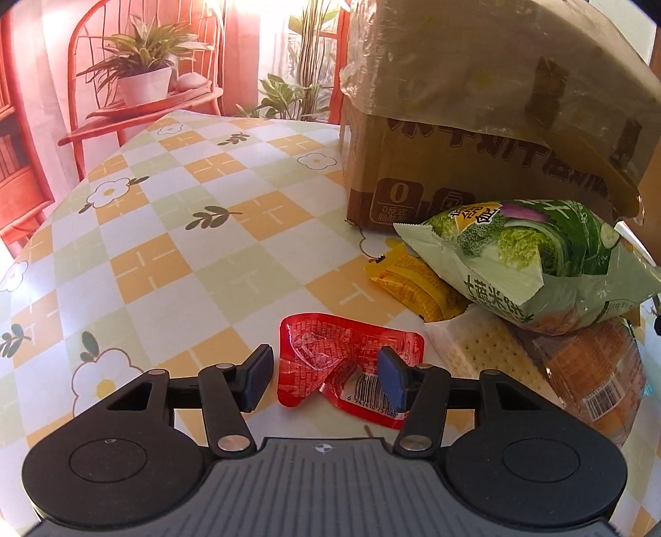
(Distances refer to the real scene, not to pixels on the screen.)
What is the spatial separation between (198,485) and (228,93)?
2.959 feet

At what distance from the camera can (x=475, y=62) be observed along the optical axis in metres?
0.14

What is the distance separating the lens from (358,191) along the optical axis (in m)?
0.22

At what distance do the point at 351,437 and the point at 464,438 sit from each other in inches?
3.71

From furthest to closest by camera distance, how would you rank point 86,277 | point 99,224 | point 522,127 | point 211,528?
point 99,224 > point 86,277 > point 522,127 > point 211,528

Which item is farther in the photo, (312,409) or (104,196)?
(104,196)

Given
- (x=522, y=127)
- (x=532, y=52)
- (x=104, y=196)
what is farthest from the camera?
(x=104, y=196)

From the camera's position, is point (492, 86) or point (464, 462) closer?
point (464, 462)

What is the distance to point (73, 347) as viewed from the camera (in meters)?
0.15

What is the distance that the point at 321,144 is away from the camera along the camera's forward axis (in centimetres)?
35.8

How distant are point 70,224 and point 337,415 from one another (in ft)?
0.98

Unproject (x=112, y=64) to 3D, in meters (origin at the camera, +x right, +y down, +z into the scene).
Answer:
(-0.484, -0.490, 0.445)

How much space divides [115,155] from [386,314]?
1.315 feet

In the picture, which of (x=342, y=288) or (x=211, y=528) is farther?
(x=342, y=288)

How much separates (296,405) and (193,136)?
0.38m

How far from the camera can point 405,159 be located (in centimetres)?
19.5

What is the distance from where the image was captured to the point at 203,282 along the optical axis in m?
0.20

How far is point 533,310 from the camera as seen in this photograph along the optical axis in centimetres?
11.5

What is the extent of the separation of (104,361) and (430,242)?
212mm

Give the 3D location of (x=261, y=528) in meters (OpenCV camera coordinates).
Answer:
(-0.010, 0.040, 0.037)

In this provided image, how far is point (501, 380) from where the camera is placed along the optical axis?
85 millimetres

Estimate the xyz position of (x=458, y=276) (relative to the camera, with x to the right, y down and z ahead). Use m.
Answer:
(0.072, -0.001, 0.154)

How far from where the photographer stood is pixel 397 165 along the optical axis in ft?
0.66
